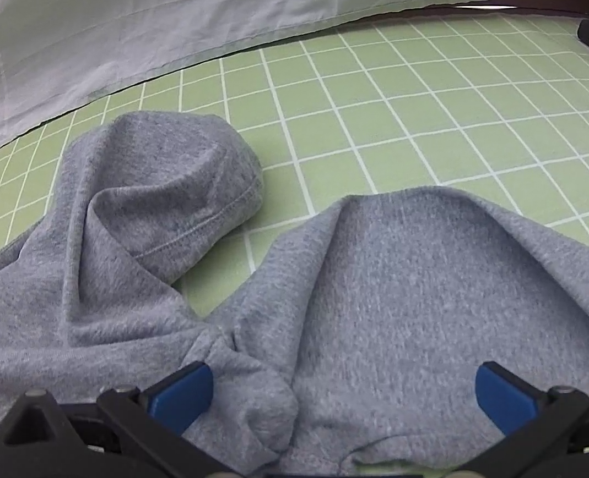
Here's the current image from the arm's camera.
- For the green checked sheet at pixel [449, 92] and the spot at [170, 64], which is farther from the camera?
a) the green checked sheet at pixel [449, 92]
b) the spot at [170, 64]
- b
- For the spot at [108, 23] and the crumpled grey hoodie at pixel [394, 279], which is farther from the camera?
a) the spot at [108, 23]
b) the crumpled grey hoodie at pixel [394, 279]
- a
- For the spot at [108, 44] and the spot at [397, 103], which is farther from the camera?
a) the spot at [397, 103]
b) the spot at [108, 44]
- b
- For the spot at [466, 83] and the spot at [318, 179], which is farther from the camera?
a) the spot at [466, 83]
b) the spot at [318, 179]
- a
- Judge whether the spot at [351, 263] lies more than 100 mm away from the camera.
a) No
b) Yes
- b
